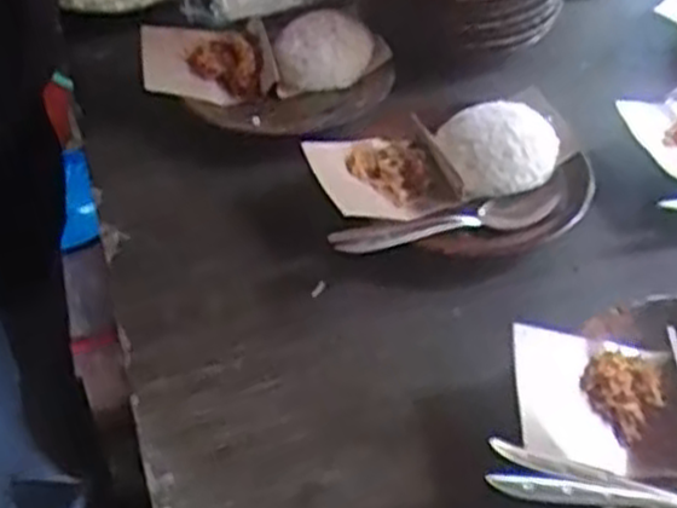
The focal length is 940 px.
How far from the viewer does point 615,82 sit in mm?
853

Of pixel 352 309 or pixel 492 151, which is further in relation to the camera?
pixel 492 151

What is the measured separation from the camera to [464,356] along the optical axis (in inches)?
24.35

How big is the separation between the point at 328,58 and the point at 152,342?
332mm

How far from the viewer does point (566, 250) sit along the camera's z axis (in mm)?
683

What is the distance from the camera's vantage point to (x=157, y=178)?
789mm

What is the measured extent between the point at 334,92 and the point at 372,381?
334mm

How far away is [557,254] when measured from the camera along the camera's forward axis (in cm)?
68.2

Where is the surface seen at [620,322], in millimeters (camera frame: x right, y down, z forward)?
(177, 43, 607)

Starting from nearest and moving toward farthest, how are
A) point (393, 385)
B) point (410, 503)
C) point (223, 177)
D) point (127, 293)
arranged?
point (410, 503) → point (393, 385) → point (127, 293) → point (223, 177)

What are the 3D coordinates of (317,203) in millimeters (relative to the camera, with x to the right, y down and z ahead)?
(-16, -39, 721)

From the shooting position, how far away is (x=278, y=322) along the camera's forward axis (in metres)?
0.65

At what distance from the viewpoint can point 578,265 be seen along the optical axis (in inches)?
26.77

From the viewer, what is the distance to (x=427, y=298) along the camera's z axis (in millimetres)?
656

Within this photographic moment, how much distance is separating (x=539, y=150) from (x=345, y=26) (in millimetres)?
229

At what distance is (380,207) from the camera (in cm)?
71.5

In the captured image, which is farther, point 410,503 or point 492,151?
point 492,151

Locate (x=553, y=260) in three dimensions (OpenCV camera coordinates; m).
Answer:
(0.152, 0.004, 0.680)

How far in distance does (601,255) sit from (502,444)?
210mm

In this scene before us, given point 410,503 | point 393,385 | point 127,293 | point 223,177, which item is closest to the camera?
point 410,503

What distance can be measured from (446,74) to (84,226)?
971 mm

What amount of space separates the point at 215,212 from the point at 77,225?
0.94 metres
